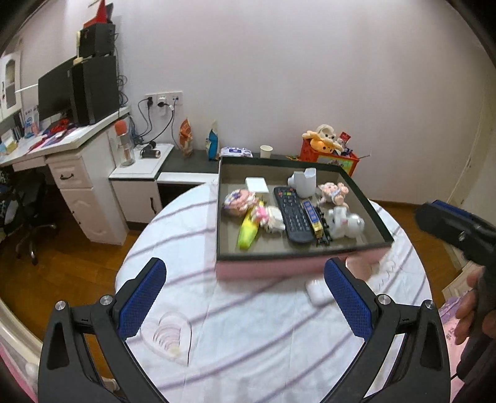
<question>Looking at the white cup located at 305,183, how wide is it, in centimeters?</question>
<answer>6.1 centimeters.</answer>
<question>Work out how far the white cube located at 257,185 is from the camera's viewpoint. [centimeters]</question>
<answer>36.1 centimeters.</answer>
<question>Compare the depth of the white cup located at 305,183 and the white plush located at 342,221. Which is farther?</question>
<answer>The white cup.</answer>
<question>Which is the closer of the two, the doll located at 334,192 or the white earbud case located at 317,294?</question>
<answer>The white earbud case.</answer>
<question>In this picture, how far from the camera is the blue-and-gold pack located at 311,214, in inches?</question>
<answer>12.4 inches.</answer>
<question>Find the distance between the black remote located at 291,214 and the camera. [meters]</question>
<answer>0.324 meters.</answer>
